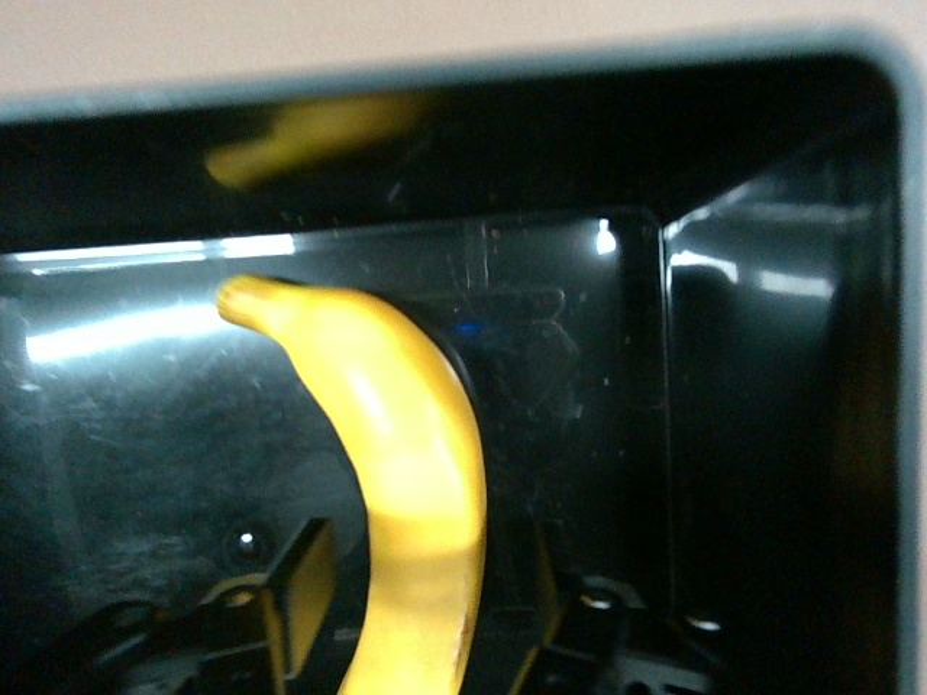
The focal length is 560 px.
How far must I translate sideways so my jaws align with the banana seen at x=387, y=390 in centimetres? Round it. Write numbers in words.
One centimetre to the left.
